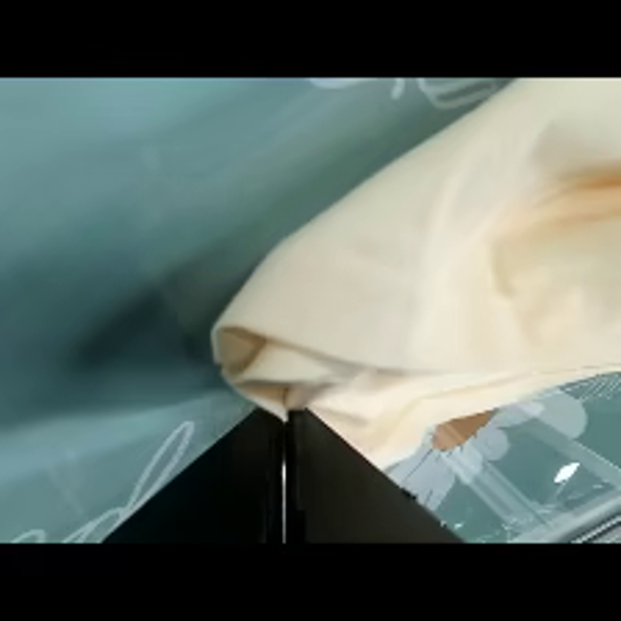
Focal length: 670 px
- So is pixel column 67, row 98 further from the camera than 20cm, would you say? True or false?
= false
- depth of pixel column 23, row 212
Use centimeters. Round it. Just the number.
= 10
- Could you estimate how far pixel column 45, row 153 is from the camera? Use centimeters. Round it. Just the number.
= 10
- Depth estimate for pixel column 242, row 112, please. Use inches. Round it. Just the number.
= 4
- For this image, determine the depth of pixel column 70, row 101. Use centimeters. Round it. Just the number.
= 9
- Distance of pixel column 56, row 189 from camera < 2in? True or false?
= false
